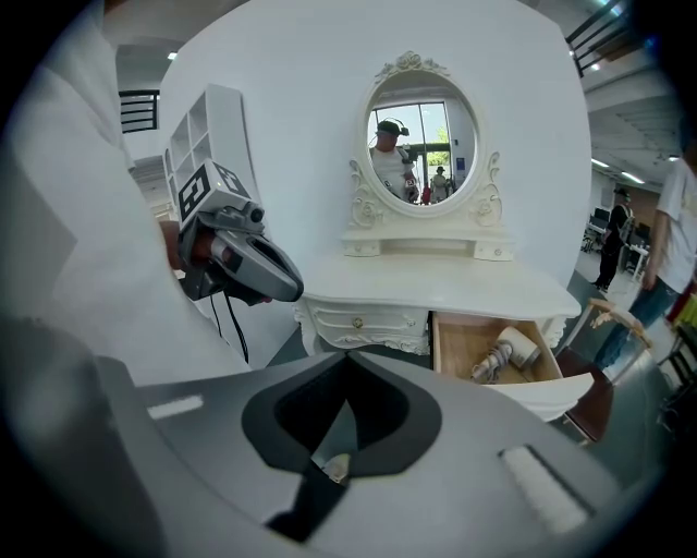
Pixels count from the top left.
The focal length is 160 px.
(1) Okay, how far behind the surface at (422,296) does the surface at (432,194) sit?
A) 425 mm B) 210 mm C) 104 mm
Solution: B)
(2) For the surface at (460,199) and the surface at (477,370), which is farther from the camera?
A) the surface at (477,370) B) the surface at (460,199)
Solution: B)
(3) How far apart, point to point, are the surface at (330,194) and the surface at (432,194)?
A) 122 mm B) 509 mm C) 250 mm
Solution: B)
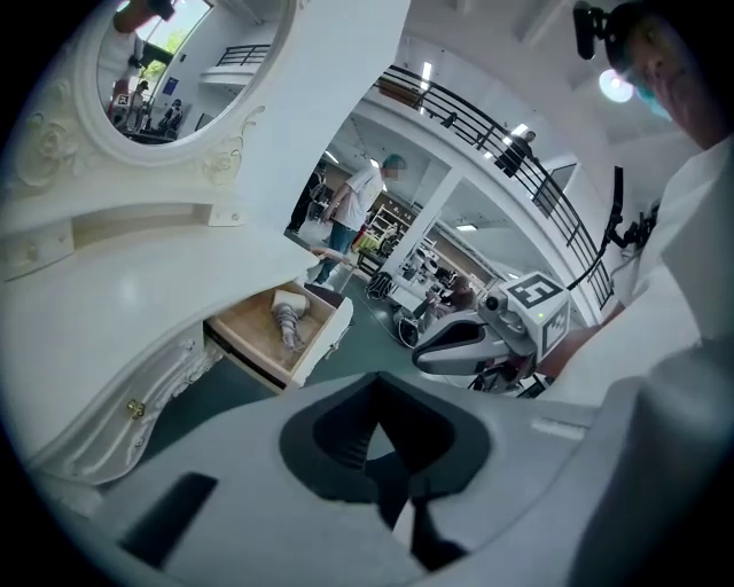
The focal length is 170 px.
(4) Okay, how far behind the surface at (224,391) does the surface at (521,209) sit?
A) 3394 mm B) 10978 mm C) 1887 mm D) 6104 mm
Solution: C)
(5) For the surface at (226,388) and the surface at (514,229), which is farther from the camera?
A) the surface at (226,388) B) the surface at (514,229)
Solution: B)
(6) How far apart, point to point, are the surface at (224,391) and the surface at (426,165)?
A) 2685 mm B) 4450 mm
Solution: B)
